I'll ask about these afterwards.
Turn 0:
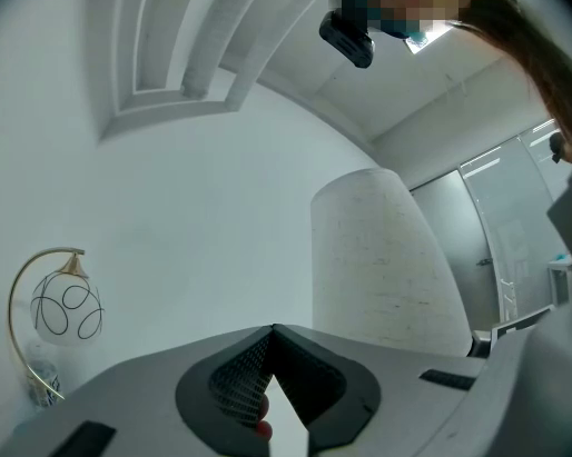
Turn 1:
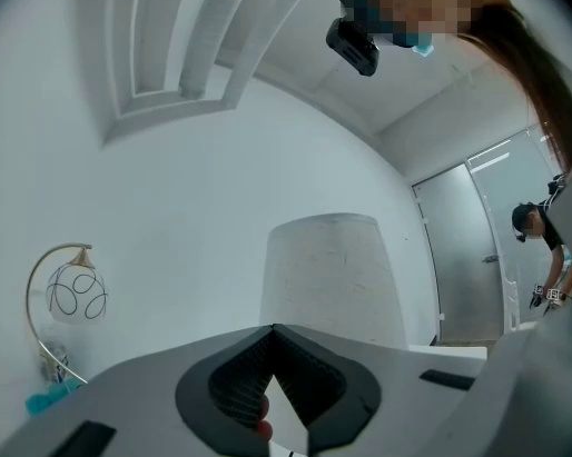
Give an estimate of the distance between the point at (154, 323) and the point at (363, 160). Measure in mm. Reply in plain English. The distance separating the point at (154, 323) and the point at (363, 160) is roughly 1873 millimeters.
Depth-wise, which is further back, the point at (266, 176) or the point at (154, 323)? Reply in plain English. Measured from the camera, the farther of the point at (266, 176) and the point at (154, 323) is the point at (266, 176).
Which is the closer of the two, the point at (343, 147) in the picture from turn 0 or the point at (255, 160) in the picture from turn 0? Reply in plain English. Between the point at (343, 147) in the picture from turn 0 and the point at (255, 160) in the picture from turn 0, the one closer to the camera is the point at (255, 160) in the picture from turn 0.
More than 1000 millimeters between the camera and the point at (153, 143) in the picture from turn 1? No
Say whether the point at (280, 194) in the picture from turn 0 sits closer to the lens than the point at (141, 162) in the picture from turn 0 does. No
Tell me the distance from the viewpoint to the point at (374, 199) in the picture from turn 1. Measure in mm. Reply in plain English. The z-distance from the camera to the point at (374, 199) in the picture from turn 1 is 1369 millimeters.
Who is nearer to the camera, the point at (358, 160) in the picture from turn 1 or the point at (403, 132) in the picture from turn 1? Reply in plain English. Of the two, the point at (358, 160) in the picture from turn 1 and the point at (403, 132) in the picture from turn 1, the one nearest the camera is the point at (358, 160) in the picture from turn 1.
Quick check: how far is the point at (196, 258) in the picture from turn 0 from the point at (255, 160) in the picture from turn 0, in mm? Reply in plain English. The 3D distance between the point at (196, 258) in the picture from turn 0 and the point at (255, 160) in the picture from turn 0 comes to 507 millimeters.
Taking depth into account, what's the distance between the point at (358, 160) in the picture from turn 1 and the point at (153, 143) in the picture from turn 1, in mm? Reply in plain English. The segment joining the point at (358, 160) in the picture from turn 1 and the point at (153, 143) in the picture from turn 1 has a length of 1538 millimeters.
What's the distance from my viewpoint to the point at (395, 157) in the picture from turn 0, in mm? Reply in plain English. From the lens, the point at (395, 157) in the picture from turn 0 is about 2607 millimeters away.
